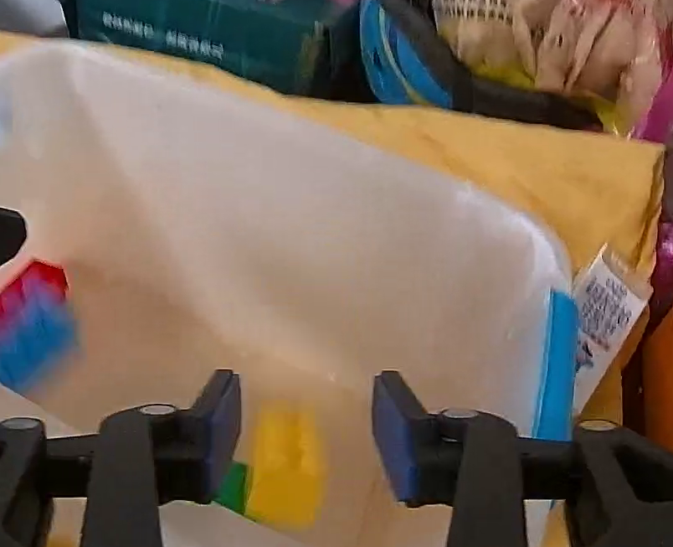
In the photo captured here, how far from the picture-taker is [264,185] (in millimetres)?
281

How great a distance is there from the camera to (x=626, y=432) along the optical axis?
9.0 cm

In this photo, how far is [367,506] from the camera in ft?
0.947

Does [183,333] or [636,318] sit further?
[636,318]

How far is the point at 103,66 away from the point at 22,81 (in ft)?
0.135

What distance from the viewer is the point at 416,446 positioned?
0.102 meters

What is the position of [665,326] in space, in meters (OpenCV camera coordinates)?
(0.238, 0.040, 0.407)

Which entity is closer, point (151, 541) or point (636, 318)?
point (151, 541)

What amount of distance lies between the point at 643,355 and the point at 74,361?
0.382m

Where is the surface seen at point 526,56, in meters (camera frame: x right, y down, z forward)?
(0.148, -0.166, 0.446)

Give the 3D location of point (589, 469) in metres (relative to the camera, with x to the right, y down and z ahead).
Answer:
(0.036, 0.028, 0.080)

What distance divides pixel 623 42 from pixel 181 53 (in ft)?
1.234

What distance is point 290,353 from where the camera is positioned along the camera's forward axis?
33.6 centimetres

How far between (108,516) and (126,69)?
0.249 meters

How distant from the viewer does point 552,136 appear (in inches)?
16.00

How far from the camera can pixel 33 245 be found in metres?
0.321

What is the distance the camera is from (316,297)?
0.309m

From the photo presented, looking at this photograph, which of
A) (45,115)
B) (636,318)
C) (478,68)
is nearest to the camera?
(45,115)

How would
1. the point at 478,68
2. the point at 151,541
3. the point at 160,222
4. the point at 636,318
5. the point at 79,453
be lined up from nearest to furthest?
the point at 151,541, the point at 79,453, the point at 160,222, the point at 636,318, the point at 478,68

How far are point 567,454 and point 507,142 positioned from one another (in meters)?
0.354

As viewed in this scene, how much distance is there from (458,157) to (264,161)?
0.188 m

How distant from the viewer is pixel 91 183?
1.017 feet

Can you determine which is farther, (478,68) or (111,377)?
(478,68)
